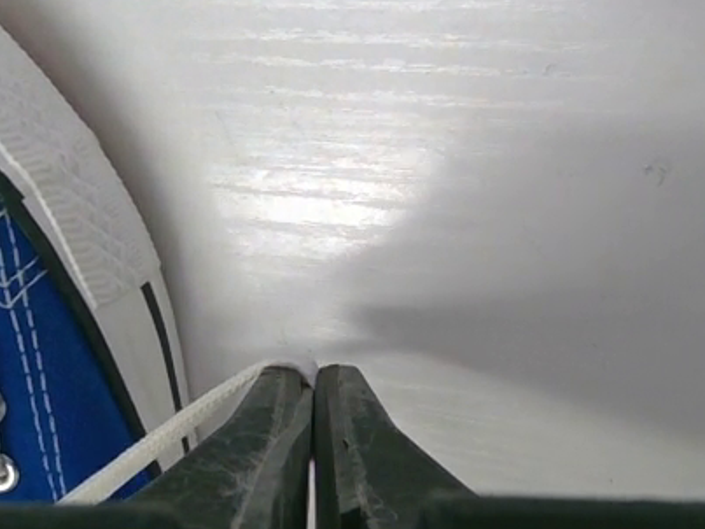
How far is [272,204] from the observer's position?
0.161m

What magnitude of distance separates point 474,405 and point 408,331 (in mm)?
22

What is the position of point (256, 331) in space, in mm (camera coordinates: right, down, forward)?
(-23, 16, 175)

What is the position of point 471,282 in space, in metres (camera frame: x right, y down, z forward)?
(0.024, 0.004, 0.152)

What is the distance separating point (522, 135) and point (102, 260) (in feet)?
0.290

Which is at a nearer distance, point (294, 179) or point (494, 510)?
point (494, 510)

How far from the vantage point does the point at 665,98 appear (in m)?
0.128

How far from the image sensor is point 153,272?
169 mm

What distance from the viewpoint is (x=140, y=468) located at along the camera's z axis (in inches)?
5.73

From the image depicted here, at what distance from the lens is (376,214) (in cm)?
15.4

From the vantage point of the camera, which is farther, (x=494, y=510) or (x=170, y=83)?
(x=170, y=83)

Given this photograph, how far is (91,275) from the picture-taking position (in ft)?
0.507

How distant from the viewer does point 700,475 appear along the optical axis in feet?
0.495

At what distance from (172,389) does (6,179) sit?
0.198 ft

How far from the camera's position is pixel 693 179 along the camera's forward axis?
0.131m

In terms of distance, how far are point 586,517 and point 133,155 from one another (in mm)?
151

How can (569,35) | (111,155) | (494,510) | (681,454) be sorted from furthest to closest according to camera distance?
(111,155)
(681,454)
(569,35)
(494,510)

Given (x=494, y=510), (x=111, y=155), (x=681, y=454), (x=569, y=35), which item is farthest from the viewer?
(x=111, y=155)

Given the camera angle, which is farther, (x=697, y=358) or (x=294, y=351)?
(x=294, y=351)

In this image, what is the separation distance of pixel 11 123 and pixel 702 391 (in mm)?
144

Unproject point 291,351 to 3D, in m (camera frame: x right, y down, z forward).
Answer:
(-0.014, 0.020, 0.174)

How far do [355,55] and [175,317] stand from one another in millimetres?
78

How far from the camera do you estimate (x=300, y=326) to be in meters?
0.171
